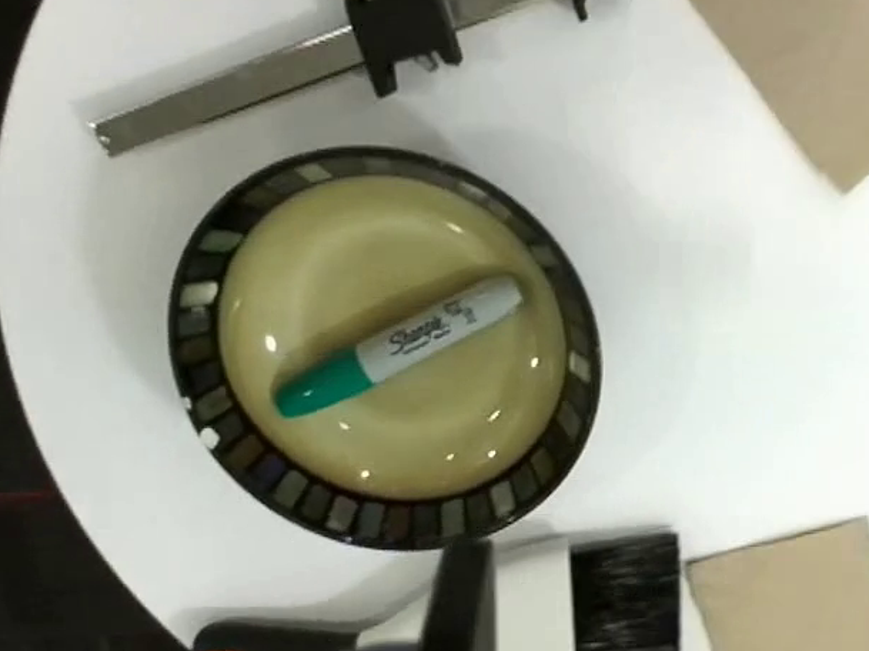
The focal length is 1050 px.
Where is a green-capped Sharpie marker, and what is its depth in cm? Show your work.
Position in the image: (444, 324)
Edges: (278, 407), (518, 288)
Apparent size = sqrt((518 - 278)**2 + (407 - 288)**2) = 268 px
True size ~ 13.5 cm
Distance = focal length * true size / apparent size = 1050 * 13.5 / 268 = 52.9 cm
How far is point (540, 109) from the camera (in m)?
0.49
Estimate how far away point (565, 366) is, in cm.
51.8
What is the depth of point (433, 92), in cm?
48.5
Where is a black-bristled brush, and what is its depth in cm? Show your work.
Position in the image: (628, 570)
Edges: (574, 636), (678, 636)
Apparent size = 678 - 574 = 104 px
True size ~ 6.2 cm
Distance = focal length * true size / apparent size = 1050 * 6.2 / 104 = 62.6 cm
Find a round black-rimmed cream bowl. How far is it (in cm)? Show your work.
Position in the image: (361, 231)
Edges: (172, 290), (596, 406)
Apparent size = sqrt((596 - 172)**2 + (406 - 290)**2) = 440 px
True size ~ 20.1 cm
Distance = focal length * true size / apparent size = 1050 * 20.1 / 440 = 48.0 cm
